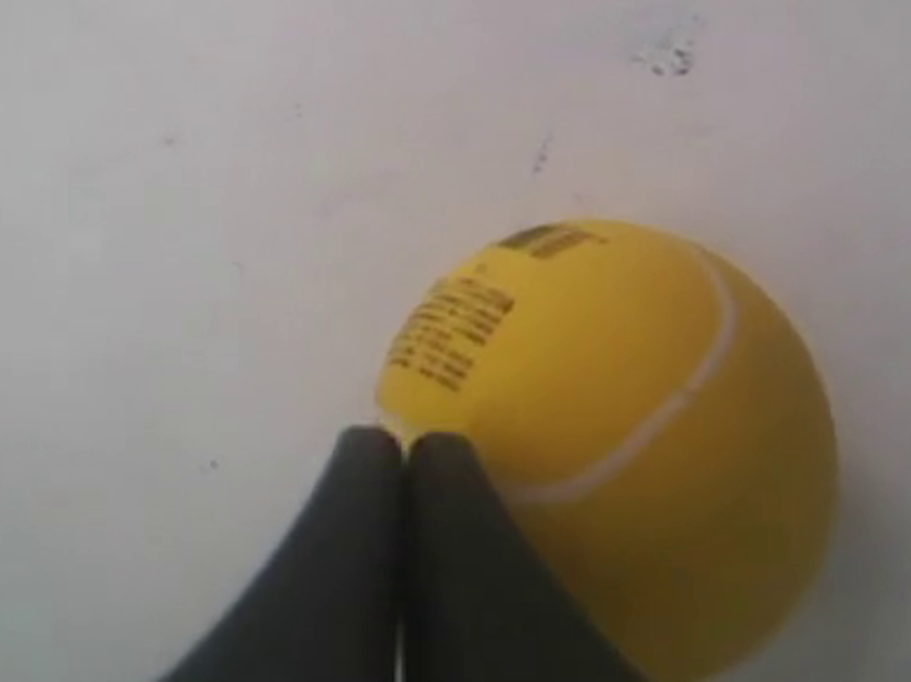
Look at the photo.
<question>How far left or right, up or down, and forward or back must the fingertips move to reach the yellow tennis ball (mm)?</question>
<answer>right: 26, then up: 10, then forward: 9</answer>
